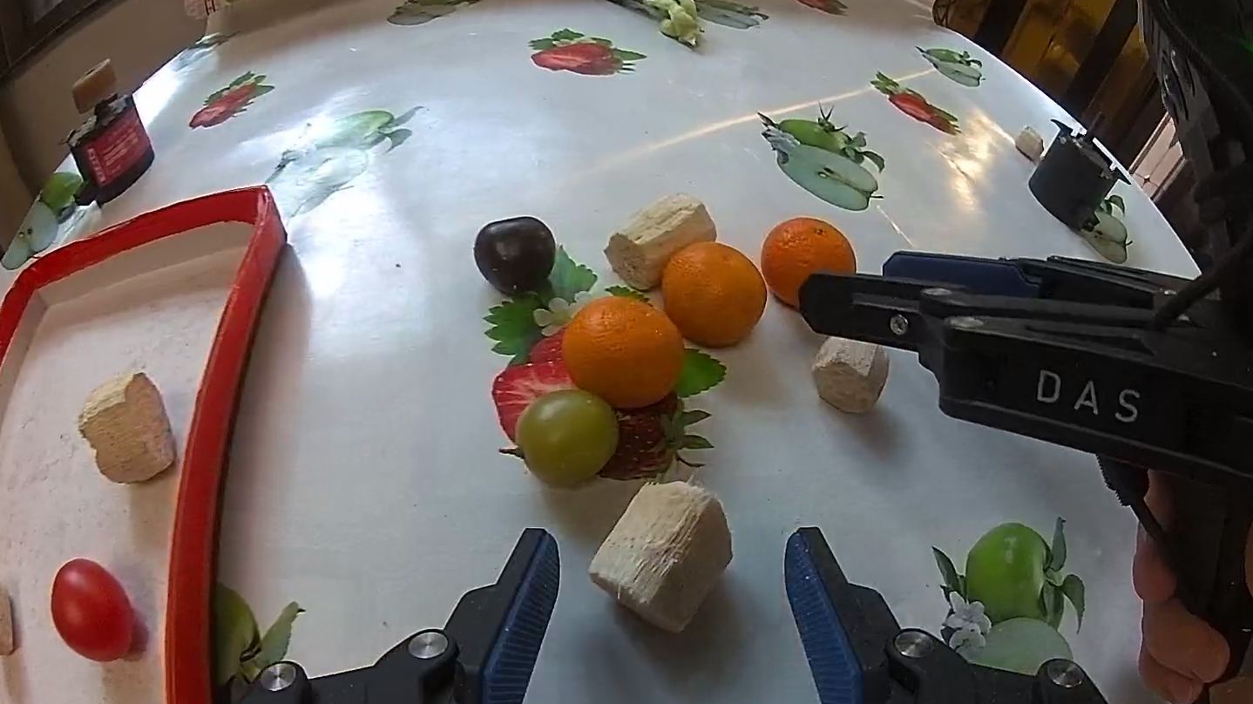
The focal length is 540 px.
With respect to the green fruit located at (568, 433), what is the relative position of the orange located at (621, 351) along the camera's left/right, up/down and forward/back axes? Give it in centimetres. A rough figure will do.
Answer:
right 1; up 2; forward 1
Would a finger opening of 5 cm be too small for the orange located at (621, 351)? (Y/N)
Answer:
N.
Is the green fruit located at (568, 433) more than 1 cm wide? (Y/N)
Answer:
Y.
